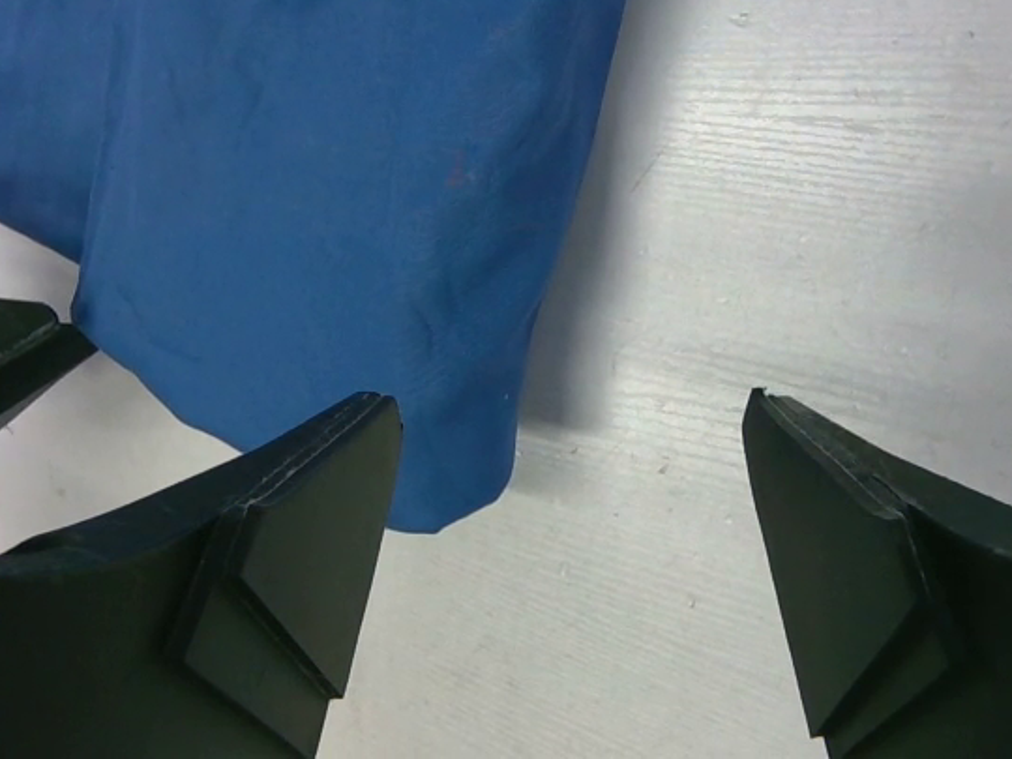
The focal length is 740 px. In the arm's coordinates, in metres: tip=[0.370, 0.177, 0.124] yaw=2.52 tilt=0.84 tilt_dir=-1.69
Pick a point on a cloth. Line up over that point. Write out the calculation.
Cloth: pixel (289, 94)
Going straight down, the gripper lands at: (721, 316)
Gap right in the image ≈ -0.141 m
Gap up in the image ≈ 0.074 m
Image right, in the arm's axes = (cos(yaw), sin(yaw)) = (cos(2.52), sin(2.52)) = (-0.813, 0.582)
Image up, in the arm's axes = (-sin(yaw), cos(yaw)) = (-0.582, -0.813)
Move = gap right * image right + gap up * image up = -0.141 * (-0.813, 0.582) + 0.074 * (-0.582, -0.813) = (0.072, -0.142) m
Target = tip + move = (0.370, 0.177) + (0.072, -0.142) = (0.442, 0.035) m
Length of the move = sqrt(0.072^2 + (-0.142)^2) = 0.159 m
Lined up already (within 0.02 m)? 0.159 >= 0.02, so no
